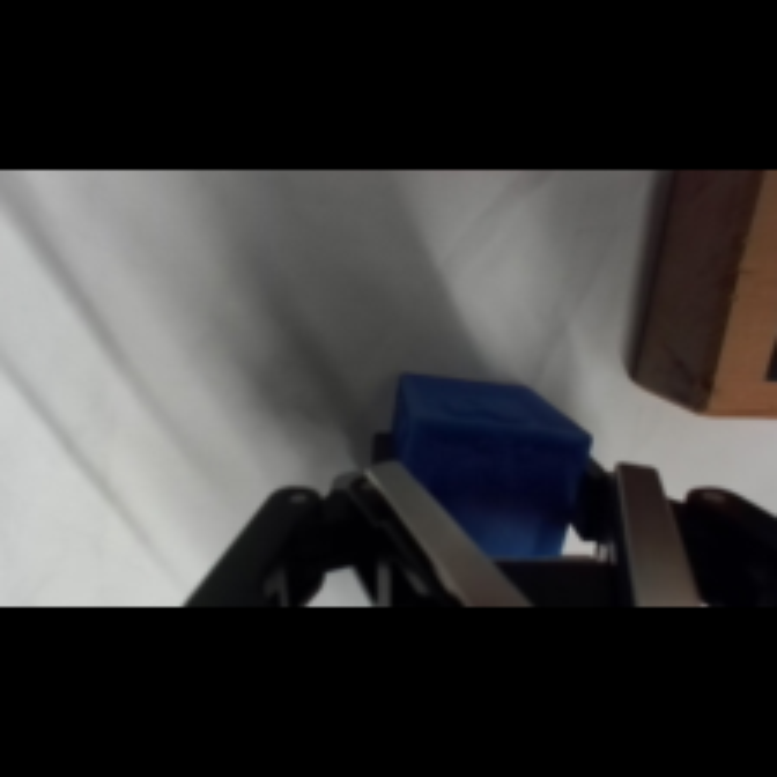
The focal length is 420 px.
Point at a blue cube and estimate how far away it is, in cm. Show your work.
Pixel: (504, 463)
Edges: (400, 460), (580, 479)
Size in pixels = sqrt((580 - 400)**2 + (479 - 460)**2) = 181 px
Real size ~ 5.4 cm
Distance from the camera = focal length * real size / size in pixels = 420 * 5.4 / 181 = 12.5 cm
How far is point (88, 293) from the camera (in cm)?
15.7
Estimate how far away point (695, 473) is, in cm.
18.9
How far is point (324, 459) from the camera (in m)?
0.179
